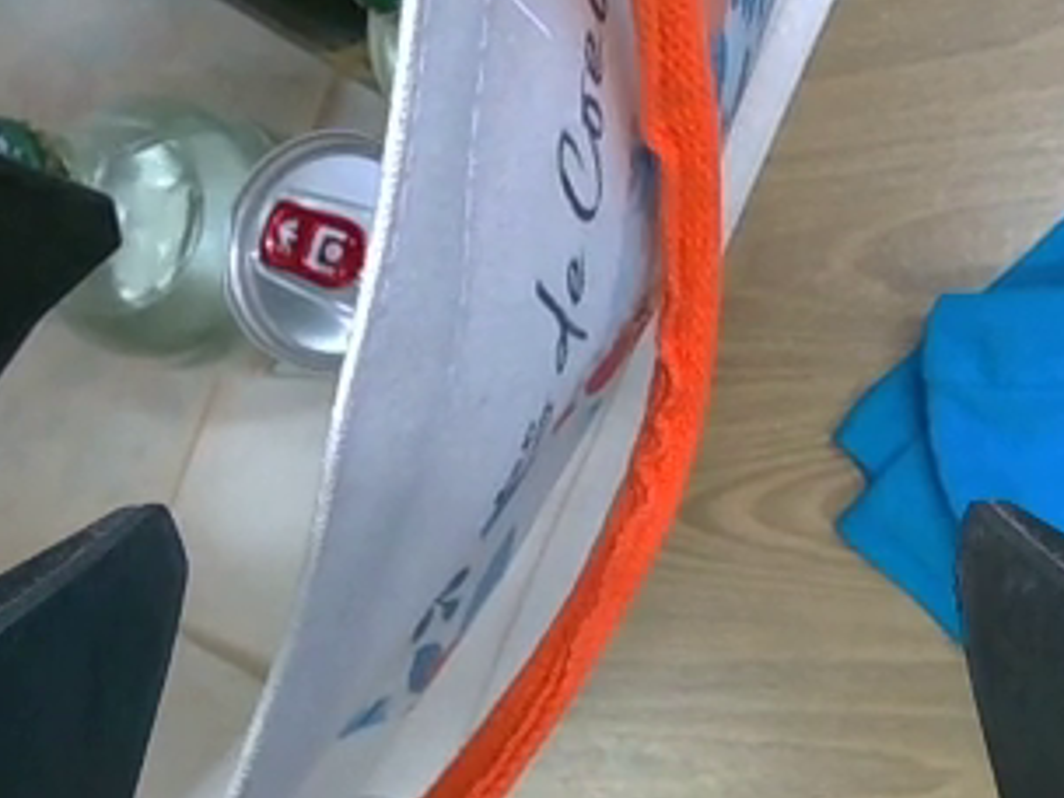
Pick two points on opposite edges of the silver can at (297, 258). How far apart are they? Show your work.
Actual span ≈ 4.9 cm
Edge pixels: (280, 362), (318, 134)
Apparent span = √((318 - 280)² + (362 - 134)²) = 231 px
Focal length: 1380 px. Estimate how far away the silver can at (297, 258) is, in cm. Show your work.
Distance from the camera = focal length × actual span / apparent span = 1380 × 4.9 / 231 = 29.3 cm
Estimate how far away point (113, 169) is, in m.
0.292
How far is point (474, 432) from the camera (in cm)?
20.0
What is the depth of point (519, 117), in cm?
19.4
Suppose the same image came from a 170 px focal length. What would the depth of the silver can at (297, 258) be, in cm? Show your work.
Distance from the camera = focal length × actual span / apparent span = 170 × 4.9 / 231 = 3.6 cm
